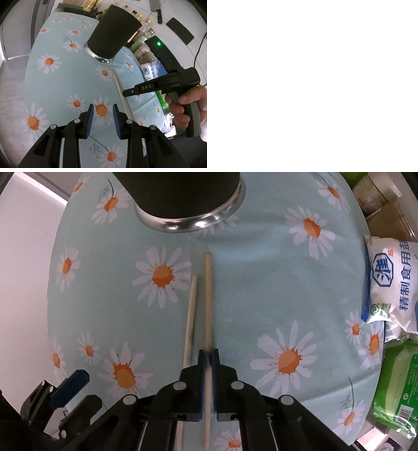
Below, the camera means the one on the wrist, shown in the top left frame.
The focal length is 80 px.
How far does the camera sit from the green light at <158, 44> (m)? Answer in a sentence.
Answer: The green light at <158, 44> has a depth from the camera of 0.101 m.
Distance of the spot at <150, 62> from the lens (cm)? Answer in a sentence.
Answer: The range from the camera to the spot at <150, 62> is 34.9 cm.
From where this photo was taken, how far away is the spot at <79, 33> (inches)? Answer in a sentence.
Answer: The spot at <79, 33> has a depth from the camera of 10.8 in.
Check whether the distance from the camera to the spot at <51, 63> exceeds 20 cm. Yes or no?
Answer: no
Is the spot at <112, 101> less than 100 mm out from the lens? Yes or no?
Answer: no
